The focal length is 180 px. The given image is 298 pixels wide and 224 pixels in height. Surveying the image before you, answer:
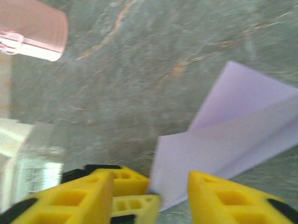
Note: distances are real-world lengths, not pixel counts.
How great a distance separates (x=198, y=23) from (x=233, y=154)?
0.380ft

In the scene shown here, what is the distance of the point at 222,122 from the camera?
147 millimetres

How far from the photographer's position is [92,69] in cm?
26.1

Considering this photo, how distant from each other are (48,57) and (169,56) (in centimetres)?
25.3

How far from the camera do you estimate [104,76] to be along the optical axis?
0.804ft

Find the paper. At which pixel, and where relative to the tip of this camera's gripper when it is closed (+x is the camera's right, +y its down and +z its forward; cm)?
(233,135), offset (6.4, -1.6, 4.8)

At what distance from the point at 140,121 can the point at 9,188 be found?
0.409ft

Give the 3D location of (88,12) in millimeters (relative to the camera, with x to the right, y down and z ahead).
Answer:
(-94, -148, 272)

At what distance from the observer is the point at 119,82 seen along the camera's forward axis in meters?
0.23

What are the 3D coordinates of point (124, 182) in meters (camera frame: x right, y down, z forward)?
(-0.025, 0.069, 0.174)

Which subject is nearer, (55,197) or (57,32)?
(55,197)

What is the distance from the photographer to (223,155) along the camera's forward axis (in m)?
0.15

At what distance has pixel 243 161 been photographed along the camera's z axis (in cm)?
13.6

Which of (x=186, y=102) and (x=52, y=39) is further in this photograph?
(x=52, y=39)

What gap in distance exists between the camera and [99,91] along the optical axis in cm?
25.1

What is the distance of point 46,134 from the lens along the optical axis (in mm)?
119

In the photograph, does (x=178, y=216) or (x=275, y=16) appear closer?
(x=275, y=16)

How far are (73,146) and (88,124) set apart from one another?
0.06 m
